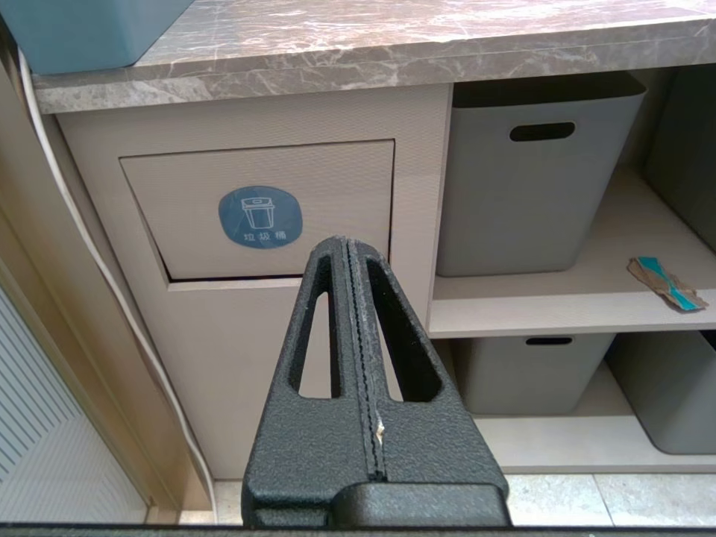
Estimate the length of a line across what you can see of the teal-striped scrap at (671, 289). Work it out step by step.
Physical size ≈ 12.4 cm
Endpoints: (633, 257), (697, 311)
Apparent size = √((697 - 633)² + (311 - 257)²) = 84 px
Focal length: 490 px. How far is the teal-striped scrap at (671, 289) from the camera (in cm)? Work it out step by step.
Depth = focal length · physical size / apparent size = 490 · 12.4 / 84 = 72.3 cm
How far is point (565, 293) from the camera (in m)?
0.76
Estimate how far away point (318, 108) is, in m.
0.48
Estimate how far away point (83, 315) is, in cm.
63.6
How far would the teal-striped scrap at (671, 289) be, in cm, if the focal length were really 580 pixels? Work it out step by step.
Depth = focal length · physical size / apparent size = 580 · 12.4 / 84 = 85.6 cm
